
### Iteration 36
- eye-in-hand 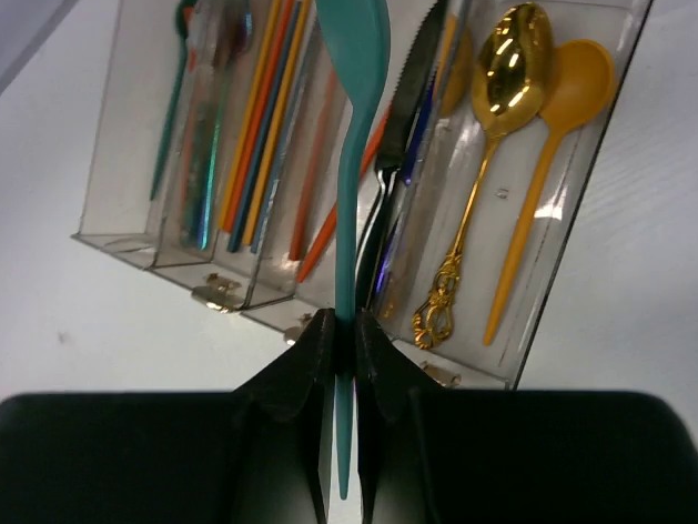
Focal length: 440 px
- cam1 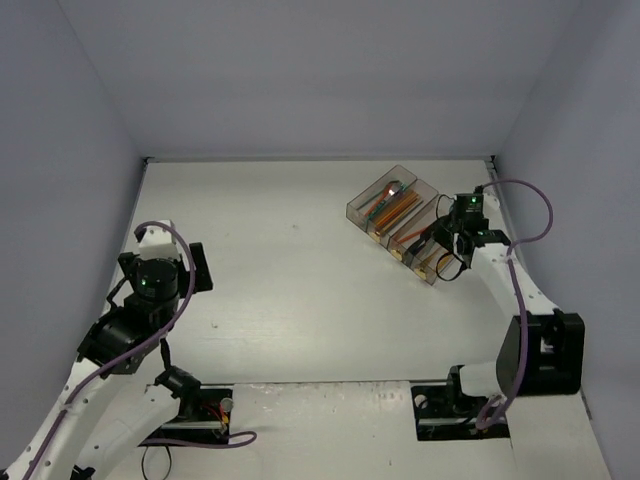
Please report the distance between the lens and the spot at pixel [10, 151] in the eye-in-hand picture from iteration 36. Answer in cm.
44.3 cm

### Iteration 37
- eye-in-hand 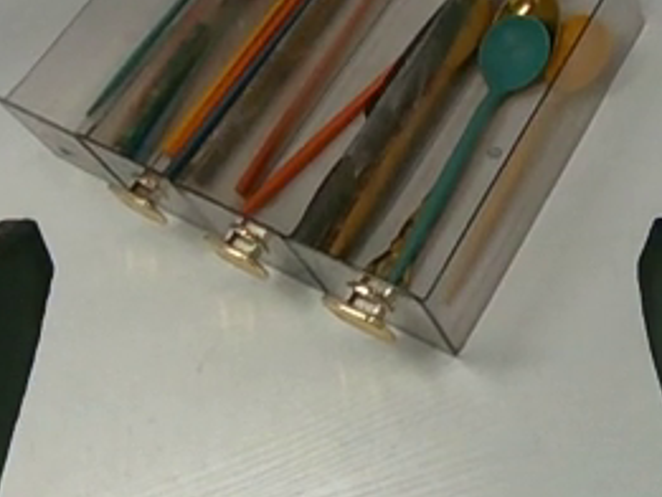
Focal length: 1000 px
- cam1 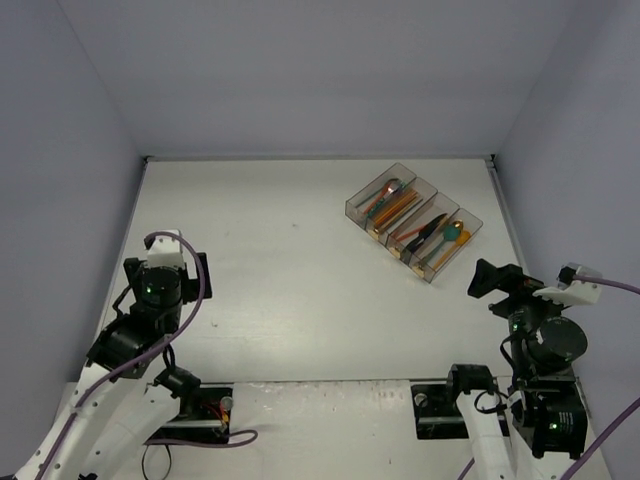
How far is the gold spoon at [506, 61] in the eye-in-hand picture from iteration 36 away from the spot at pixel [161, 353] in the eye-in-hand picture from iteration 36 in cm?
34.0 cm
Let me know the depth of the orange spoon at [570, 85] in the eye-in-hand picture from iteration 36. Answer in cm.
23.1 cm
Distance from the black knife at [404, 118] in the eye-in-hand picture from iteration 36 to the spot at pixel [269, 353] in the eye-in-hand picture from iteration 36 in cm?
19.5 cm
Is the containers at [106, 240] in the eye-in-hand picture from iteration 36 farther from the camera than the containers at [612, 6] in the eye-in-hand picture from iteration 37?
no
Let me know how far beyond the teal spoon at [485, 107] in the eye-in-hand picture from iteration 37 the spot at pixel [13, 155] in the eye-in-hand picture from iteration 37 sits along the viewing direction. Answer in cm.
12.3 cm
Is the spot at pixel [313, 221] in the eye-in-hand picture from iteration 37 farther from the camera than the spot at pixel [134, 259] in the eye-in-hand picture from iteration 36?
yes
